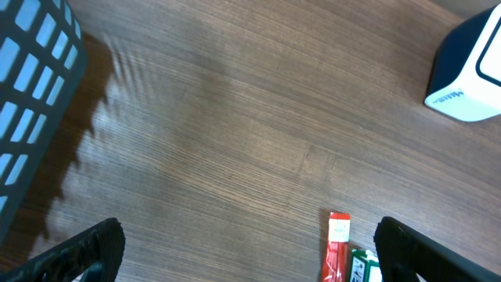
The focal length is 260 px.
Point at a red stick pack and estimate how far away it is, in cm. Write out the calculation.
Location: (337, 254)
Endpoints: (327, 247), (348, 248)
Apparent span = √((348 − 327)² + (248 − 247)²) = 21 px
True span ≈ 2.5 cm
Distance = focal length × true span ÷ apparent span = 260 × 2.5 ÷ 21 = 31.0 cm
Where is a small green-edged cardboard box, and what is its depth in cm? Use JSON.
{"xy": [365, 271], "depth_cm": 27.4}
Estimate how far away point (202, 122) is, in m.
0.298
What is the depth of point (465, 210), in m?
0.347
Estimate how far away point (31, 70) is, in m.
0.184
